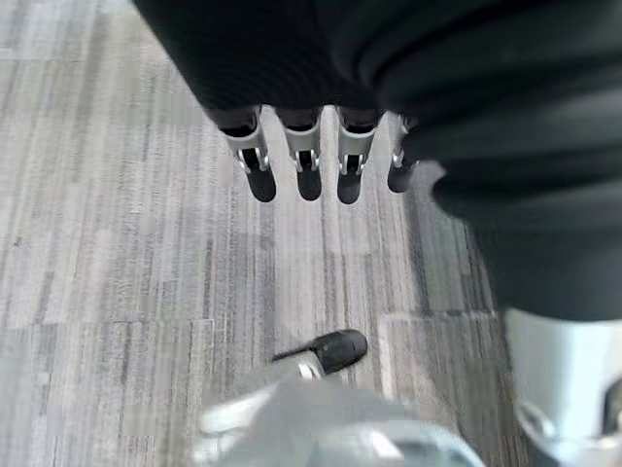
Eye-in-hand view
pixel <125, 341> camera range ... 50.9 cm
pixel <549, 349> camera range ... 7.3 cm
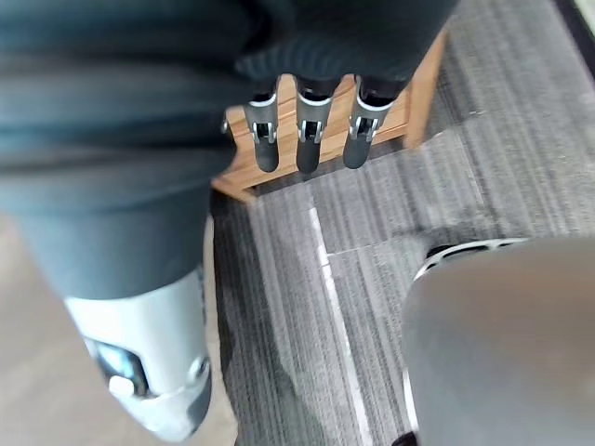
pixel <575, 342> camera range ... 11.0 cm
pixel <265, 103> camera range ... 12.5 cm
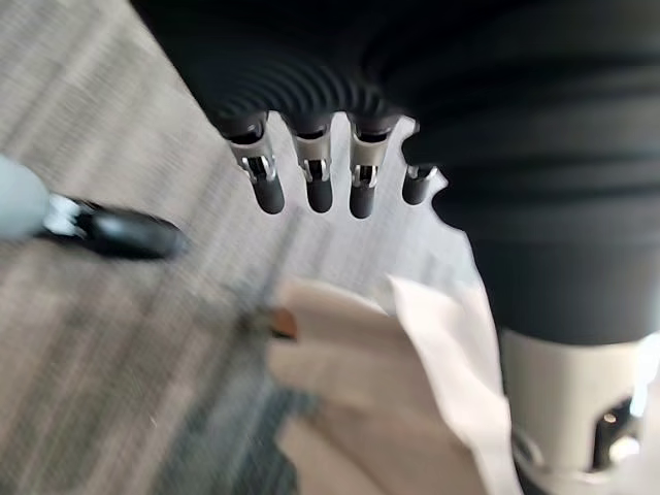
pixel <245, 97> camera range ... 8.1 cm
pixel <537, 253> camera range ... 5.5 cm
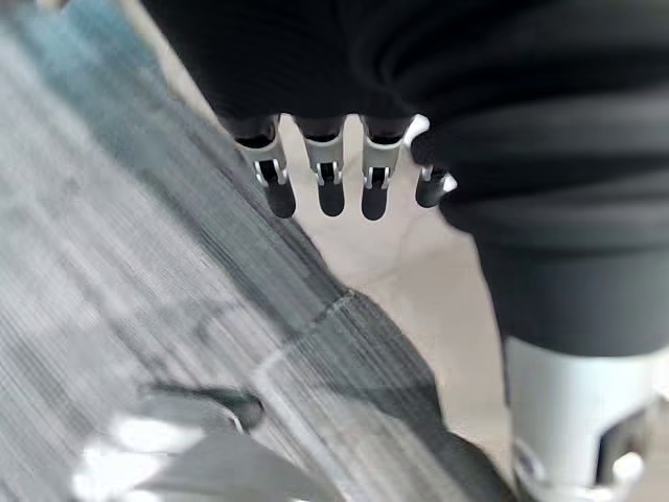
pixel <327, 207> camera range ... 17.9 cm
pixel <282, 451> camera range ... 45.2 cm
